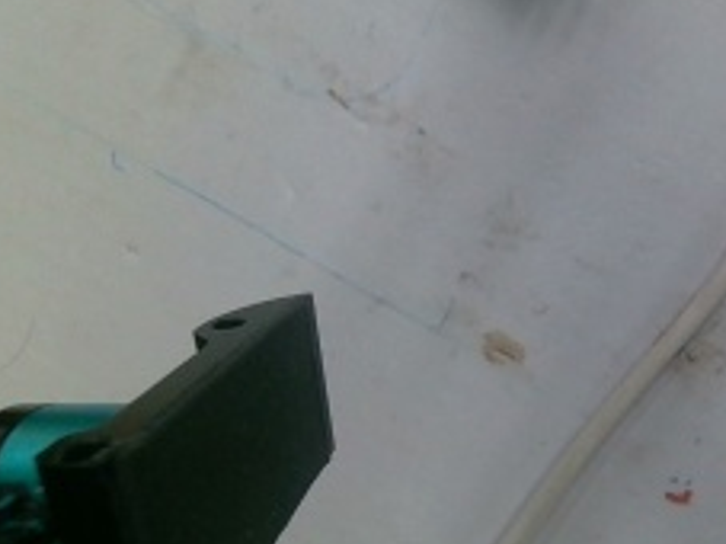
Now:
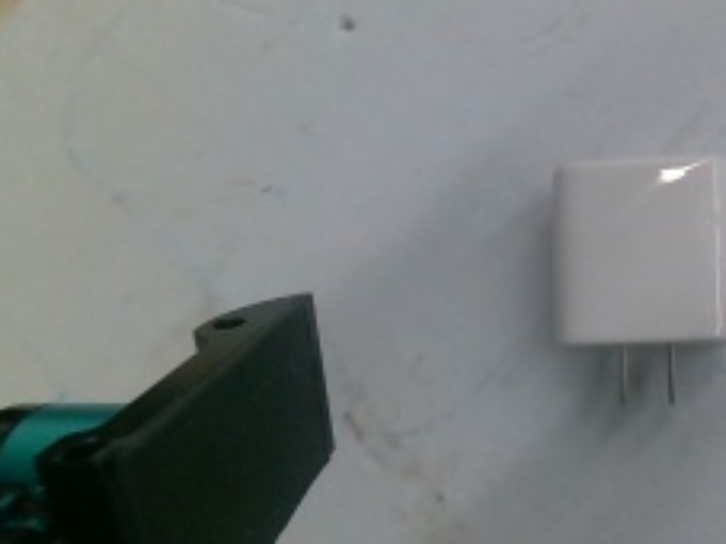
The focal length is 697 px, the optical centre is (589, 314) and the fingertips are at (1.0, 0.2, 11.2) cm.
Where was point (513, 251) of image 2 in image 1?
out of view
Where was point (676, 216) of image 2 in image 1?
out of view
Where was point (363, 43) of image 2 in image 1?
out of view
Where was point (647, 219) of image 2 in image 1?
out of view
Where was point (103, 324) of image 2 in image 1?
[121, 85]
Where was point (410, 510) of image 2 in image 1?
[402, 149]
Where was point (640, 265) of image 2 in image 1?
out of view
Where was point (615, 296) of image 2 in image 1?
out of view
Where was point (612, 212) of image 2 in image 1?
out of view
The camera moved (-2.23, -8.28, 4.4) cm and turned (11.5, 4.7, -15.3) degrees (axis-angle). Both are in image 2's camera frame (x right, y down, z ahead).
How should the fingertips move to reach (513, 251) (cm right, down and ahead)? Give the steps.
Match in image 1: out of view, so can't triangulate
Estimated depth ≈ 20.6 cm
Right of the camera = (x - centre x) × depth / focal length = (513 - 589) × 20.6 / 697 = -2.2 cm
Down from the camera = (y - centre y) × depth / focal length = (251 - 314) × 20.6 / 697 = -1.9 cm
Offset = (right, down, depth) - fingertips = (-2.2, -1.9, 20.6) - (1.0, 0.2, 11.2) = (-3.2, -2.1, 9.4) cm
Would closing now pinch that exact spot? no
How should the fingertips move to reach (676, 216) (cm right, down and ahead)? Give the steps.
Match in image 1: out of view, so can't triangulate
Estimated depth ≈ 17.7 cm
Right of the camera = (x - centre x) × depth / focal length = (676 - 589) × 17.7 / 697 = 2.2 cm
Down from the camera = (y - centre y) × depth / focal length = (216 - 314) × 17.7 / 697 = -2.5 cm
Offset = (right, down, depth) - fingertips = (2.2, -2.5, 17.7) - (1.0, 0.2, 11.2) = (1.2, -2.7, 6.5) cm
Would closing now pinch that exact spot? no
